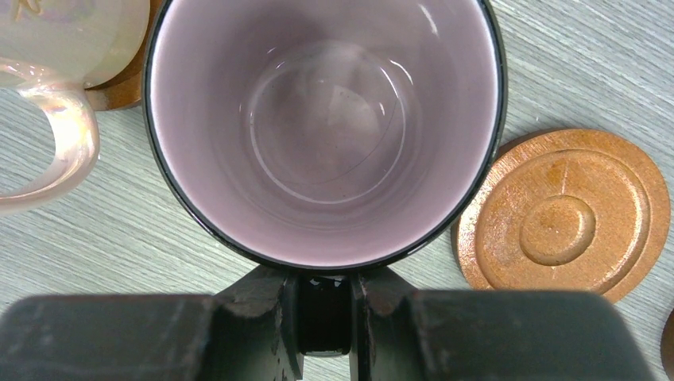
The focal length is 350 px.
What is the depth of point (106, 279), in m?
0.209
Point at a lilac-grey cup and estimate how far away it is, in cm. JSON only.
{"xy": [326, 127], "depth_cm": 16.9}
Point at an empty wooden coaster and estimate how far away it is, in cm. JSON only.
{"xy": [564, 214], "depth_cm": 18.4}
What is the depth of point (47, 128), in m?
0.186
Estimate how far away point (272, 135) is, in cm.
16.4
